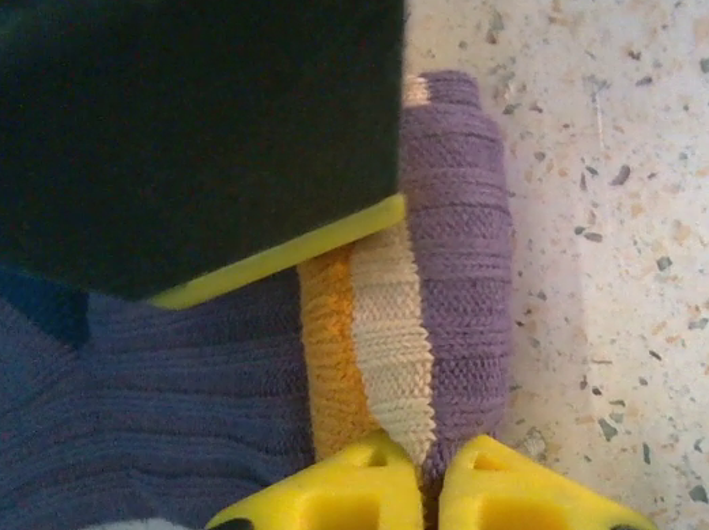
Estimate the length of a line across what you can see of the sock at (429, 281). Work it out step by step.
True size: about 3.5 cm
Endpoints: (301, 280), (509, 283)
Apparent size = sqrt((509 - 301)^2 + (283 - 280)^2) = 208 px
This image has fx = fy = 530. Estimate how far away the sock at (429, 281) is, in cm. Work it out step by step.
Distance from the camera = focal length * true size / apparent size = 530 * 3.5 / 208 = 8.9 cm
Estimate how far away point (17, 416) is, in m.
0.142
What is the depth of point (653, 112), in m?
0.092
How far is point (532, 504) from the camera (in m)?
0.069
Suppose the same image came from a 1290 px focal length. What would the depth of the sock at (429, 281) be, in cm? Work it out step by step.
Distance from the camera = focal length * true size / apparent size = 1290 * 3.5 / 208 = 21.7 cm
